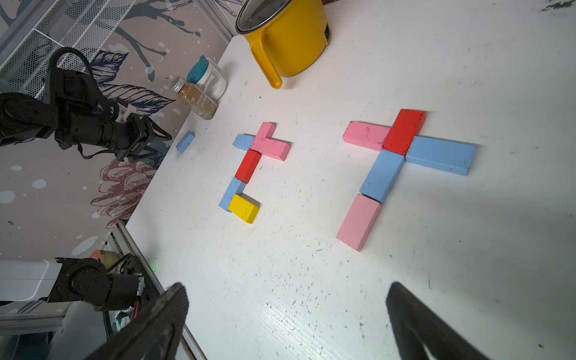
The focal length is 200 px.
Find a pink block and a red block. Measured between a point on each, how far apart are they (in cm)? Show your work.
Pink block: at (355, 229), depth: about 24.5 cm
Red block: at (411, 119), depth: about 26.0 cm
Difference in the image plane: about 15.0 cm
Depth difference = 26.0 - 24.5 = 1.5 cm
Distance = sqrt(difference in the image plane^2 + depth difference^2) = sqrt(15.0^2 + 1.5^2) = 15.1 cm
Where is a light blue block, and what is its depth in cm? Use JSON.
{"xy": [235, 189], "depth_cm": 39.1}
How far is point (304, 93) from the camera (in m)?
0.413
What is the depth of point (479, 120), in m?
0.233
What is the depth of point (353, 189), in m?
0.281
